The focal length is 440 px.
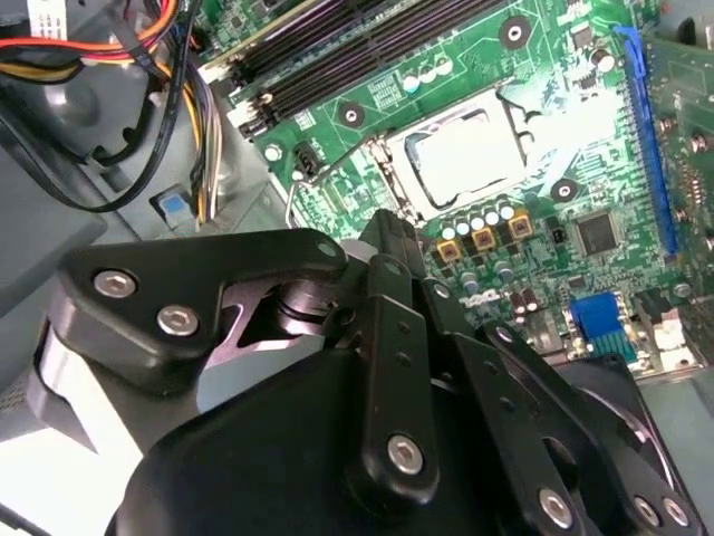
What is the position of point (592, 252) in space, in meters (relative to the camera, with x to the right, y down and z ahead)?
(0.119, -0.006, 0.221)

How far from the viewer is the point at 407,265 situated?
133mm

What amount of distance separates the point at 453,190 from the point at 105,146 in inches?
7.43

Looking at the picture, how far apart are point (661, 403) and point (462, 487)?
0.181 m

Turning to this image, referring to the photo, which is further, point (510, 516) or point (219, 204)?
point (219, 204)

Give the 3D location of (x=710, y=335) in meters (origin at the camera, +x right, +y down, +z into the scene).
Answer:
(0.166, 0.033, 0.205)

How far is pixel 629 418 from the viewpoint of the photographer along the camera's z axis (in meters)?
0.173

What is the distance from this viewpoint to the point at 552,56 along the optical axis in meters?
0.177

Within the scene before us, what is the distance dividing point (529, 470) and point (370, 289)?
52 millimetres

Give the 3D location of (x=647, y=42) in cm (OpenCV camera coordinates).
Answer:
(10.3, -7.8, 15.4)

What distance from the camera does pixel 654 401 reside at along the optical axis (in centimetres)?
20.3

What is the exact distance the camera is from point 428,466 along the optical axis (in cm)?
6.4

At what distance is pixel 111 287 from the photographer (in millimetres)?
73

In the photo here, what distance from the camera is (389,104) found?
197 mm

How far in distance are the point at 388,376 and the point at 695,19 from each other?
143 mm

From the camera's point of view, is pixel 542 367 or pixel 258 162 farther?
pixel 258 162

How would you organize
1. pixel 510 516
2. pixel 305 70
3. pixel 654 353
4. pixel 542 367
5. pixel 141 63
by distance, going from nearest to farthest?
pixel 510 516 → pixel 542 367 → pixel 141 63 → pixel 305 70 → pixel 654 353

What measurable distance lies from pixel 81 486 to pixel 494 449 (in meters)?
0.133

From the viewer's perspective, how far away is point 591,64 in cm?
17.6

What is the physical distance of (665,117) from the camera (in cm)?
16.1

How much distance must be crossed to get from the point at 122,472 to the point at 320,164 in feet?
0.564

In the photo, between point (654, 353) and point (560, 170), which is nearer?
point (560, 170)

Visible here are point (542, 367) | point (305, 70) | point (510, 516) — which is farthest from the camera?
point (305, 70)
